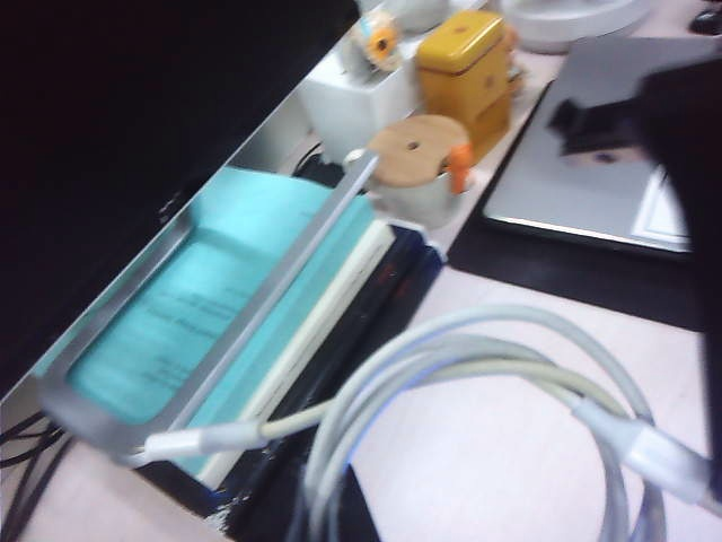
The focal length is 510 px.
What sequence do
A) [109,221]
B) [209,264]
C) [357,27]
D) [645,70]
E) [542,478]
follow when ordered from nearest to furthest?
[109,221] < [542,478] < [209,264] < [357,27] < [645,70]

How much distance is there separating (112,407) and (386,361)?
331 mm

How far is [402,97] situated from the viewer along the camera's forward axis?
0.540 m

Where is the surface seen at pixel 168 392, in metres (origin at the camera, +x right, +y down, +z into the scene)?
(-0.142, 0.084, 0.361)

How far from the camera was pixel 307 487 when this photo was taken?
9.6cm

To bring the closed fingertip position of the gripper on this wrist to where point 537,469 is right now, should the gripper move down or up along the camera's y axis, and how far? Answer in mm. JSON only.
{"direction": "down", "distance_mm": 99}

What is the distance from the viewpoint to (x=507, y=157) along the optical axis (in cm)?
56.9

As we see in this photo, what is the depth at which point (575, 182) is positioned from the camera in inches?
19.50

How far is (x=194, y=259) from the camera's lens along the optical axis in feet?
1.469

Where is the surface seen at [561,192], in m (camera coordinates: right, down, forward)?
(0.182, -0.076, 0.491)

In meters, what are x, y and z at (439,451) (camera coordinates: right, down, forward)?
(0.052, 0.134, 0.385)

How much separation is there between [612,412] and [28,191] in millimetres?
289

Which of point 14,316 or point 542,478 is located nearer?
point 14,316

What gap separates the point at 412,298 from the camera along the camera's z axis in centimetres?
46.4

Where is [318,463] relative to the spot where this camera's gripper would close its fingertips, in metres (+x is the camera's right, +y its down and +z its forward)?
(-0.001, -0.002, 0.002)

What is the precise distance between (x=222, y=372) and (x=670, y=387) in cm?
32.0

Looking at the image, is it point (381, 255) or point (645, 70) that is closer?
point (381, 255)

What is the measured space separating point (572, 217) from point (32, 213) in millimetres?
413

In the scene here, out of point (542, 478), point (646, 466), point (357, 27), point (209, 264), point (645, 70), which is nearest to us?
point (646, 466)

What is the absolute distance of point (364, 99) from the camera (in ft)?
1.703

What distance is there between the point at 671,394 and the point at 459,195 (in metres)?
0.256

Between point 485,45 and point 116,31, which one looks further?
point 485,45

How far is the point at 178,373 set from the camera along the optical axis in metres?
0.370

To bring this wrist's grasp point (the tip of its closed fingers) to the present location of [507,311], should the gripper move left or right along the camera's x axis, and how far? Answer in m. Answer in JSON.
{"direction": "right", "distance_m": 0.038}

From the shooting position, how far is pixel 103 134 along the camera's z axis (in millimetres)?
296

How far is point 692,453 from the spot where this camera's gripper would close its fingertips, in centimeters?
7.4

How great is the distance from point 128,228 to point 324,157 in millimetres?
367
